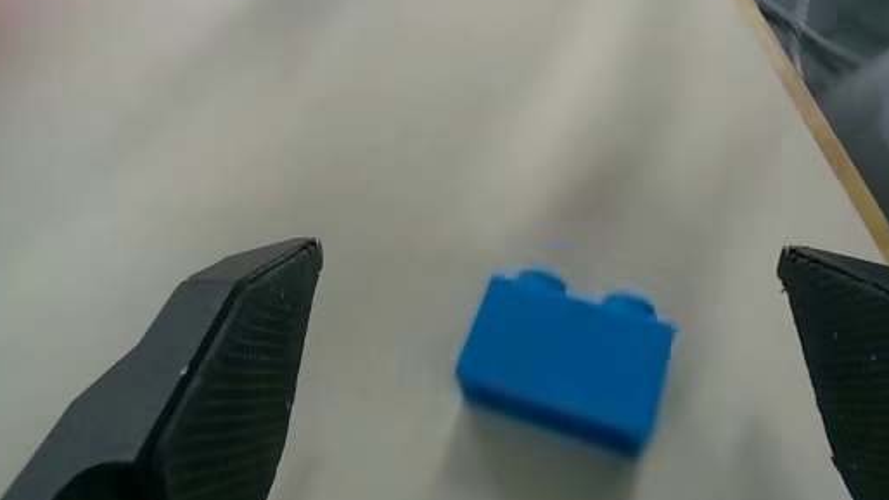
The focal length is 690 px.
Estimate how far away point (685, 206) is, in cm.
13.9
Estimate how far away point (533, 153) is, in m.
0.15
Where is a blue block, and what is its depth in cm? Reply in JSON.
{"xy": [568, 360], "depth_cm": 11.3}
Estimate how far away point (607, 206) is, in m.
0.14
